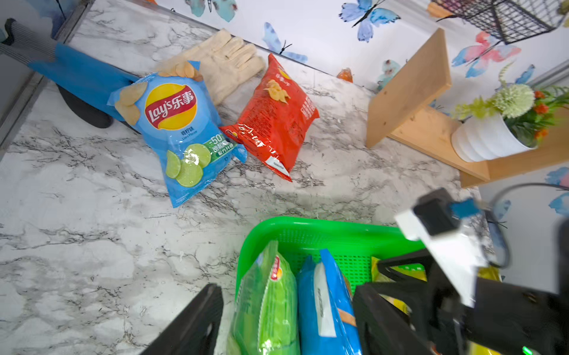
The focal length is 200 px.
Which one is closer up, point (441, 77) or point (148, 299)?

Point (148, 299)

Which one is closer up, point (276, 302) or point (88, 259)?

Point (276, 302)

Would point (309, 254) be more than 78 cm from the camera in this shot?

Nope

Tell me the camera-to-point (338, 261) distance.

Approximately 41.1 cm

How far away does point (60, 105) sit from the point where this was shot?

Approximately 34.3 cm

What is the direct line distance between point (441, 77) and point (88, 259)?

Approximately 65.0 cm

